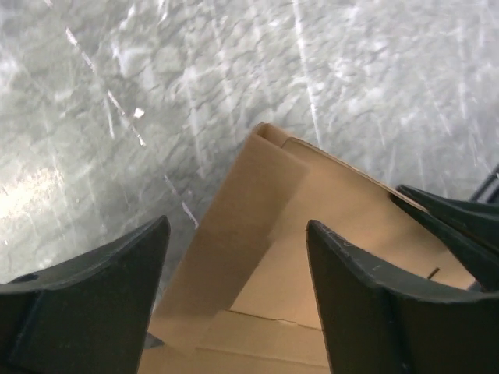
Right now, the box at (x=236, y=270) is 2.4 cm from the gripper tips.
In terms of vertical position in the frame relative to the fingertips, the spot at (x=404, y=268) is further down.
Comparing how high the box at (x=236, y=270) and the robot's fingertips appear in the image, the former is lower.
